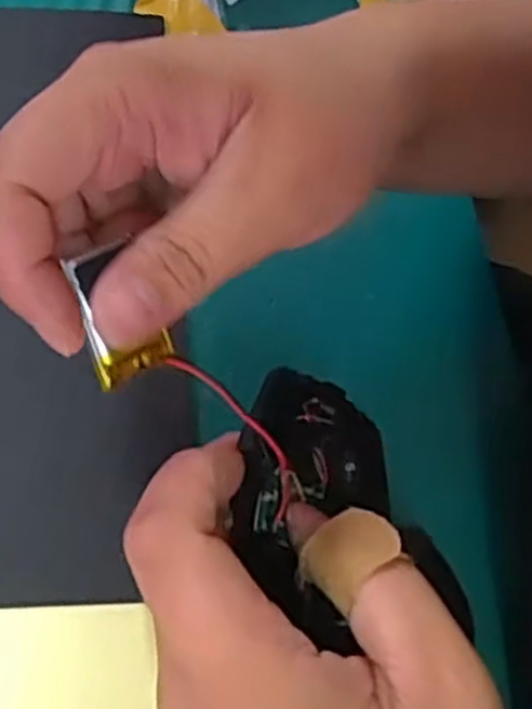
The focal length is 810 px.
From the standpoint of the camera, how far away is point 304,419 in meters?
0.230

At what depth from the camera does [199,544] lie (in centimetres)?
17.5

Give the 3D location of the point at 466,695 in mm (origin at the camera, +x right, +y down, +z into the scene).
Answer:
(41, 70, 194)

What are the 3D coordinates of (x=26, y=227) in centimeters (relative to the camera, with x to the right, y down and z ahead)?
(-5.0, -2.6, 16.2)

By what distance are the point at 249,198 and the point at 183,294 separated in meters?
0.026

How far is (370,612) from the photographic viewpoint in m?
0.199

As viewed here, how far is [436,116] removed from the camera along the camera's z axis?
0.222m

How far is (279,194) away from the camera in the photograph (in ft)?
0.585

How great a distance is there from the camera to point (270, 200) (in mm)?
178

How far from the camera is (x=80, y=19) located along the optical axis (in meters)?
0.378

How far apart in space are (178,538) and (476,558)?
148 millimetres

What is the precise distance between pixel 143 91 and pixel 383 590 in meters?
0.125

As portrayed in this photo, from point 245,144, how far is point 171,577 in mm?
93

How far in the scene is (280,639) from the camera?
7.00 inches

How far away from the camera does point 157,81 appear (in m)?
0.169

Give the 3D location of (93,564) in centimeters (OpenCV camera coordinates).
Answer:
(-5.4, 6.3, 26.0)
